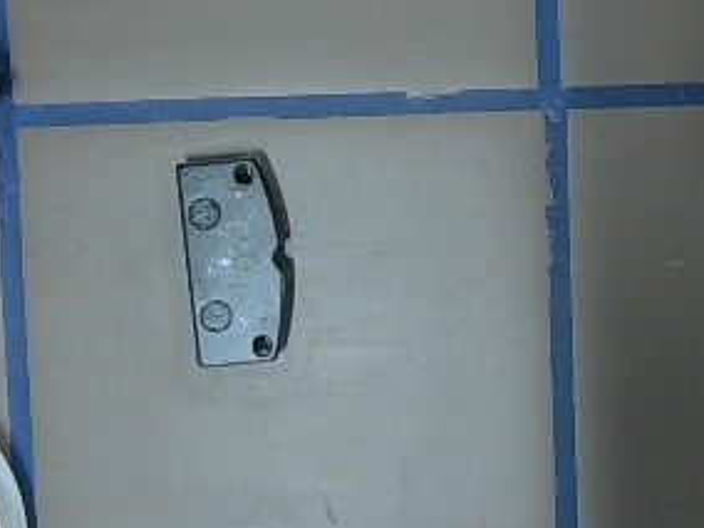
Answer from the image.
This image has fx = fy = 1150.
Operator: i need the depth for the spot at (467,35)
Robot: 49.0 centimeters
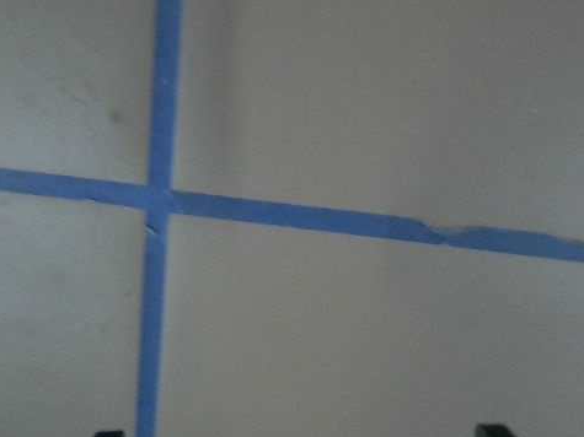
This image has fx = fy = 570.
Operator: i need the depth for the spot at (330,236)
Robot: 23.7 centimeters
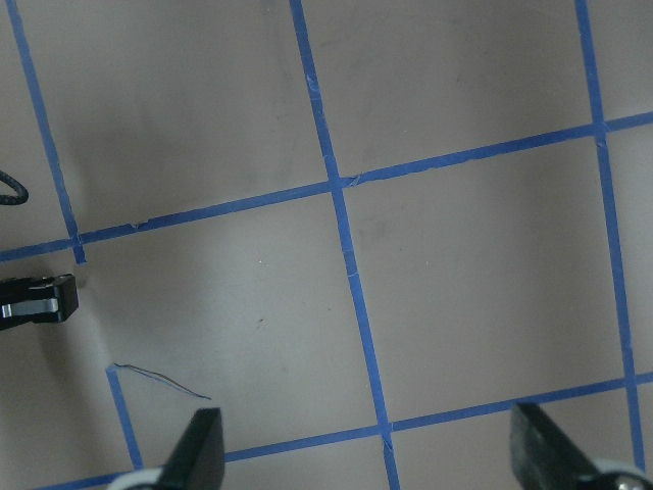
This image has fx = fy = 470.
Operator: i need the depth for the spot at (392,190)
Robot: 42.9 centimeters
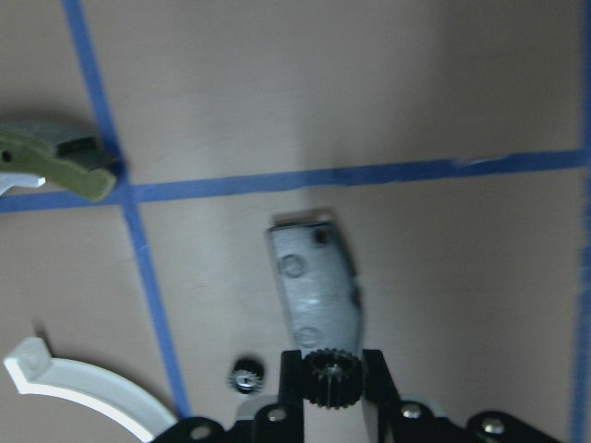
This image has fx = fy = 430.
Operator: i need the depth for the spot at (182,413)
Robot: 28.3 centimeters
